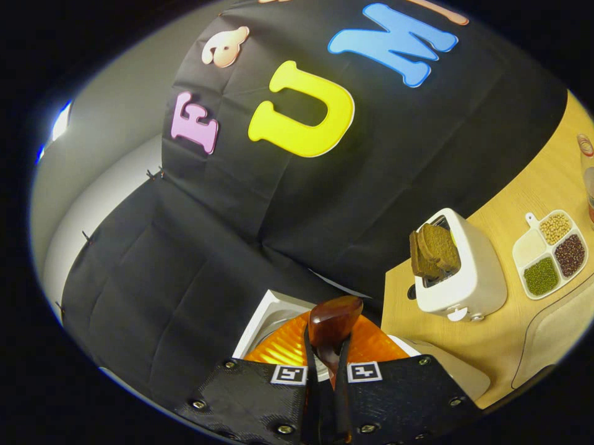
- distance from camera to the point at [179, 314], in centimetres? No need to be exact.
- 85 cm
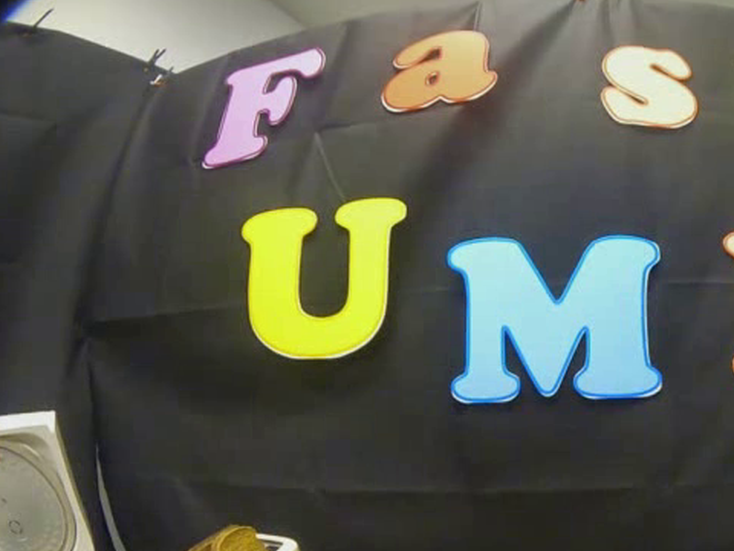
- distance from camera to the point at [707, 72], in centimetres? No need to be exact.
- 80 cm
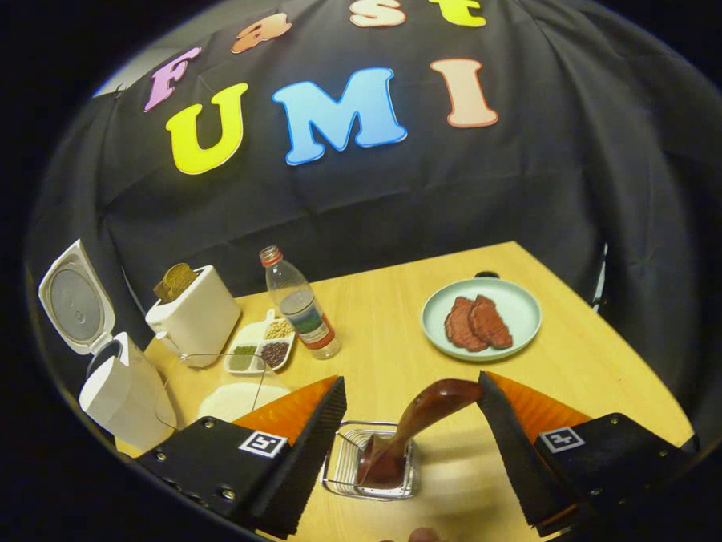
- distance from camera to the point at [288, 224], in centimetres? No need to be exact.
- 76 cm
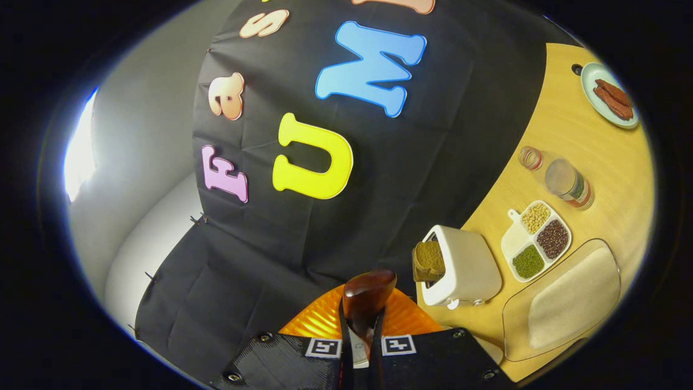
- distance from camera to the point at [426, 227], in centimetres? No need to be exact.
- 73 cm
